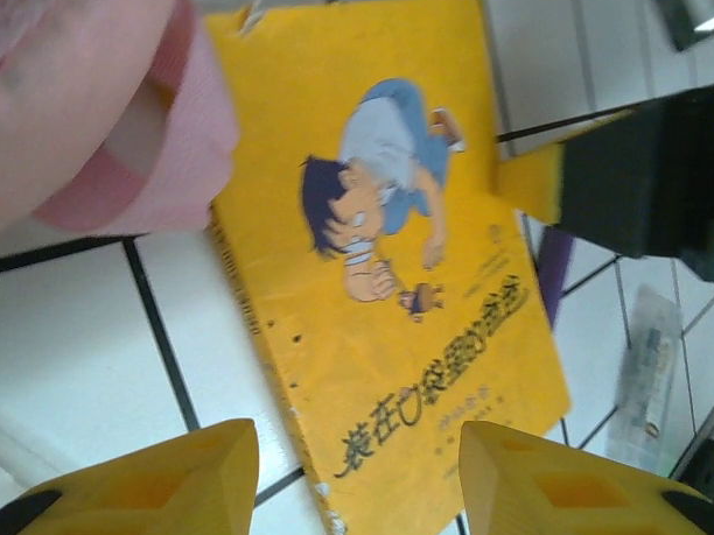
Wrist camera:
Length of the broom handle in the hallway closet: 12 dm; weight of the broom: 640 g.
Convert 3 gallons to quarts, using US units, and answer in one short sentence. Three US gallons equal 12 quarts.
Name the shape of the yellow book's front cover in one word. Rectangular
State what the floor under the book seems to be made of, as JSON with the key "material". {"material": "ceramic tile"}
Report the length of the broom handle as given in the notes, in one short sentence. The broom handle is 12 dm long.
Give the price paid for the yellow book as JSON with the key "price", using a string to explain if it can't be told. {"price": "can't tell from the photo"}
0.024 m: is point (695, 518) farther than that from the camera? yes
